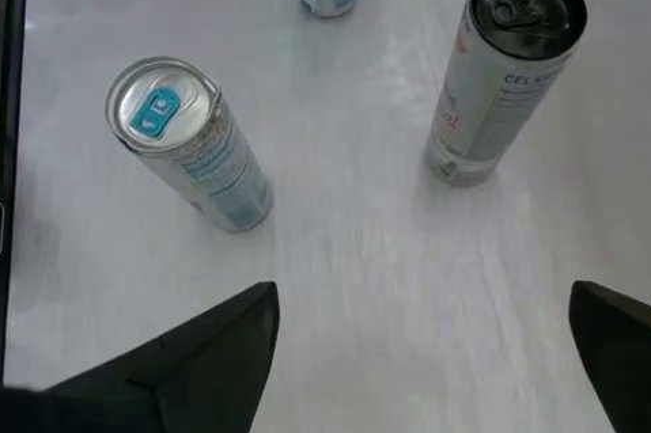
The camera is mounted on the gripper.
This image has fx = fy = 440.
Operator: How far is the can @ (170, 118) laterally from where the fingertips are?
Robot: left by 0.113 meters
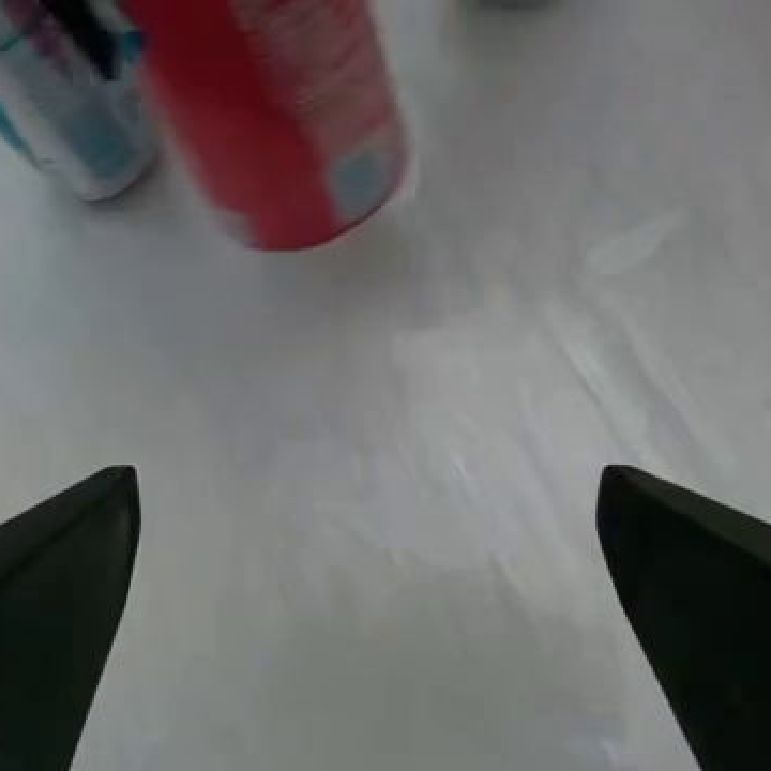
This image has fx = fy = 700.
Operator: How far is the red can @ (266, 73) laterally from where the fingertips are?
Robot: left by 0.022 meters
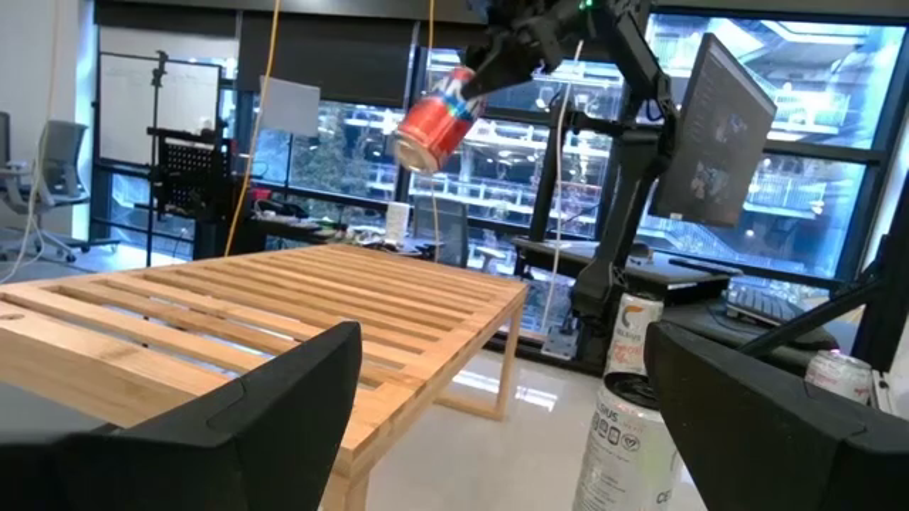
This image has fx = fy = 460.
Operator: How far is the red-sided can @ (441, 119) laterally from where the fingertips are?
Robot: left by 0.031 meters
